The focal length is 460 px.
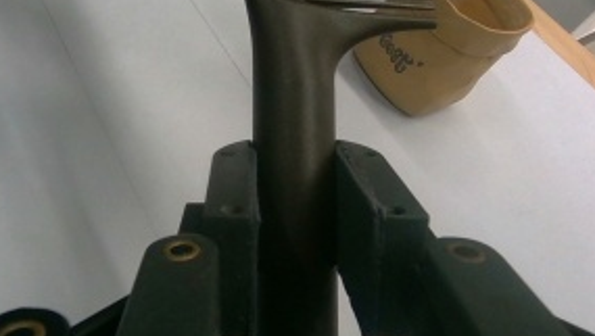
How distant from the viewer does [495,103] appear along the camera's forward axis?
35.3 centimetres

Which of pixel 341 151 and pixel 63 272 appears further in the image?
pixel 63 272

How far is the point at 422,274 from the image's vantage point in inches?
2.82

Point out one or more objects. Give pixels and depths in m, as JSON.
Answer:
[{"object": "dark brown comb", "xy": [301, 97], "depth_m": 0.086}]

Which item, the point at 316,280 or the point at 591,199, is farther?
the point at 591,199

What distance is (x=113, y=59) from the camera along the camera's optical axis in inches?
9.89

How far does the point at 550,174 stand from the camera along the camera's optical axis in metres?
0.328

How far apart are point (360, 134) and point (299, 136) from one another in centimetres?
20.6

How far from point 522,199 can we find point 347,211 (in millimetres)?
260

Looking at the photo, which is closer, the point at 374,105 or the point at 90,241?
the point at 90,241

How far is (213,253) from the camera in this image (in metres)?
0.066

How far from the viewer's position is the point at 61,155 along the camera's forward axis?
20.9cm

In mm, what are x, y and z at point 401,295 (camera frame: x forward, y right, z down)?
(76, 17, 20)

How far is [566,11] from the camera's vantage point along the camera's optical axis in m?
1.544

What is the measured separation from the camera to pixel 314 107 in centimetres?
8.7

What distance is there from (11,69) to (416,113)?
243mm

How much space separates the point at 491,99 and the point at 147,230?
273 millimetres

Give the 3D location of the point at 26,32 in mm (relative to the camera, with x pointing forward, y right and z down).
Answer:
(240, -153, -77)
